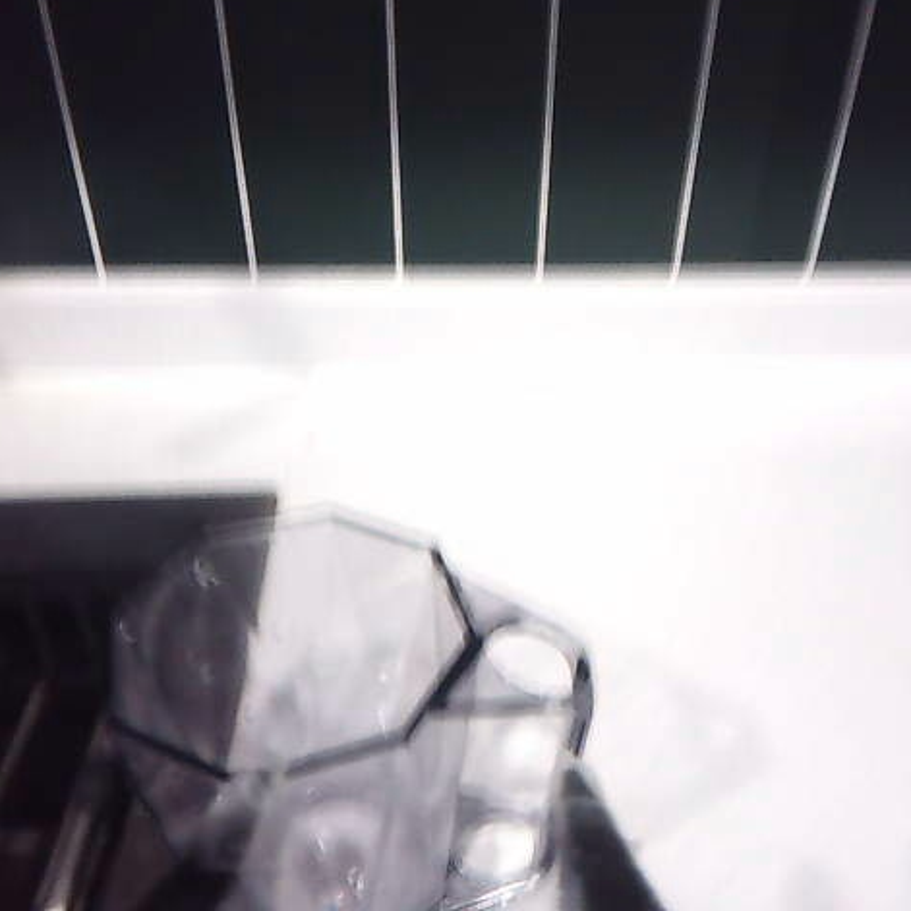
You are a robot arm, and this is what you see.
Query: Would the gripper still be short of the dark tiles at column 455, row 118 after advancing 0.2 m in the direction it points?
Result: Yes
